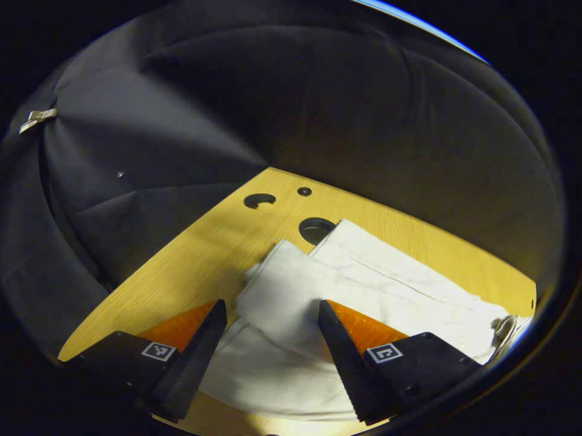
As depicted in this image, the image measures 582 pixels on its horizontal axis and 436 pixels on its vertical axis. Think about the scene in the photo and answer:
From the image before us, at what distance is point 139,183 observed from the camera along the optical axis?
0.315m

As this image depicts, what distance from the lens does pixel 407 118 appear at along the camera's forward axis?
0.171 m

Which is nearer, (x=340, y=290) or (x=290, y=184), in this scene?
(x=340, y=290)

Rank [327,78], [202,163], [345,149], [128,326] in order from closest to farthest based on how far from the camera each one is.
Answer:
[128,326] < [327,78] < [345,149] < [202,163]

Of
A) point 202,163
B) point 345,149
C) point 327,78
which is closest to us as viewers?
point 327,78

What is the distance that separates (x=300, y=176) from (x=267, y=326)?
296 mm

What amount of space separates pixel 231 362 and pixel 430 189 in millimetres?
333

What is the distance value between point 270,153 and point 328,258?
0.223 m

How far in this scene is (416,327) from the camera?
130mm

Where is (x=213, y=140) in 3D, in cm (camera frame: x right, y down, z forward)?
(-13.1, -15.4, 29.1)

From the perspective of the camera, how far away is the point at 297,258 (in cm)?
17.6

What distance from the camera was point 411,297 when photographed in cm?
16.1

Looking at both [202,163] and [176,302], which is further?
[202,163]

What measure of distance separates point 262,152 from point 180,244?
0.222m

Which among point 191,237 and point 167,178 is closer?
point 191,237

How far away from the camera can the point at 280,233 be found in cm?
22.8

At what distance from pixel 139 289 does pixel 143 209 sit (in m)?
0.313

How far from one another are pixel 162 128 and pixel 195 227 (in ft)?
0.743

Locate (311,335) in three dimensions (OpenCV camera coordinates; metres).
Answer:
(0.018, 0.101, 0.123)

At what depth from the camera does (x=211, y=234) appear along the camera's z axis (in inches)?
8.18

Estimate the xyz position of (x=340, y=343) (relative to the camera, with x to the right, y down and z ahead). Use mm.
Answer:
(30, 80, 86)

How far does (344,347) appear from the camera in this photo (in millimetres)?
79

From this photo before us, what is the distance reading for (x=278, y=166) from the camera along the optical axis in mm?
340
